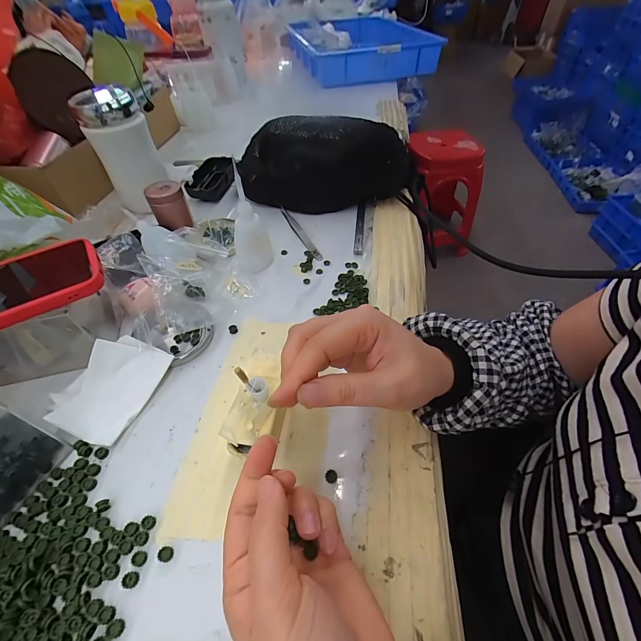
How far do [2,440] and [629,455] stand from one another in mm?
446

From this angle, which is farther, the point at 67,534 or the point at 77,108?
the point at 77,108

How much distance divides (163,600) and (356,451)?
154mm

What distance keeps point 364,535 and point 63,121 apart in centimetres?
71.1

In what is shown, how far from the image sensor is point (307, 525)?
0.168m

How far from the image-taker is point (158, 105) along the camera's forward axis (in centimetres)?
66.1

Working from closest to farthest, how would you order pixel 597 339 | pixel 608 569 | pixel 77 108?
pixel 608 569 < pixel 597 339 < pixel 77 108

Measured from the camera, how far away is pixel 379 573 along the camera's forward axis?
0.197 m

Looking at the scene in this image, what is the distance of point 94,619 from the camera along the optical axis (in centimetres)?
18.7

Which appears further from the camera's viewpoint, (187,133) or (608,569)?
(187,133)

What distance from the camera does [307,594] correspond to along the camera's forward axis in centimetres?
13.2

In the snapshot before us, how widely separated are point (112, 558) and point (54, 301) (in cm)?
19.2

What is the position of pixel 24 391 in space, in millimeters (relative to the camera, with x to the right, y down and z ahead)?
(-275, 67, 300)

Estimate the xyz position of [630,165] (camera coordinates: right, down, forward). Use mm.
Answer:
(1813, -899, 1822)

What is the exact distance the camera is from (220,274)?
0.389 meters

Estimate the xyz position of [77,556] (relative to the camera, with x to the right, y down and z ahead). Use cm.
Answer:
(-16.0, 15.6, 20.7)

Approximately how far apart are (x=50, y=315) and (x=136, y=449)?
0.127m

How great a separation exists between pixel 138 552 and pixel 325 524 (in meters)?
0.133

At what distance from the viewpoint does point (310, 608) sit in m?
0.128

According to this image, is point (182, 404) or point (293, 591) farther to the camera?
point (182, 404)

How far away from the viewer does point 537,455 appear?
1.032ft

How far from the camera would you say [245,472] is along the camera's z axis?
18.3cm

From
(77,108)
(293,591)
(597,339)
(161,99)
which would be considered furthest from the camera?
(161,99)
